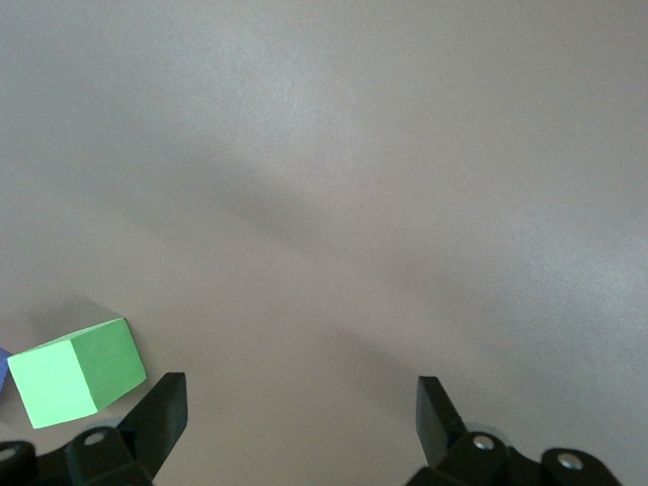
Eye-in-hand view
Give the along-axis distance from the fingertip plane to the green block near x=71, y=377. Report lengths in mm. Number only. 121
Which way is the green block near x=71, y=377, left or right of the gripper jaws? left
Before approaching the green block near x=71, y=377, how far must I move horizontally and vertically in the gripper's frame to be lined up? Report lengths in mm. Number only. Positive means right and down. -180, 45
